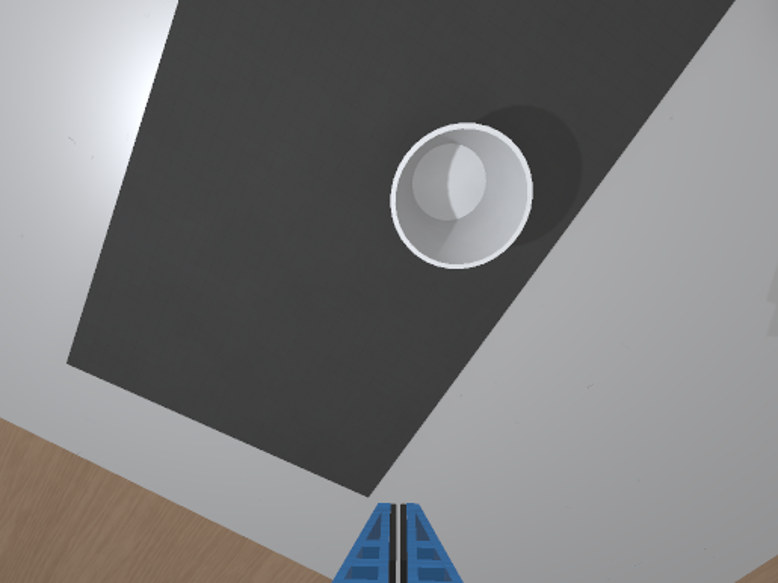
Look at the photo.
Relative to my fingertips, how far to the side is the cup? 4.6cm to the right.
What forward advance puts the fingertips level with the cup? 29.6cm.
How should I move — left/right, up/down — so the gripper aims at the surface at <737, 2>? 21.6cm to the right; 16.4cm up.
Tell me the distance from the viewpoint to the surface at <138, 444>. 49.2cm.
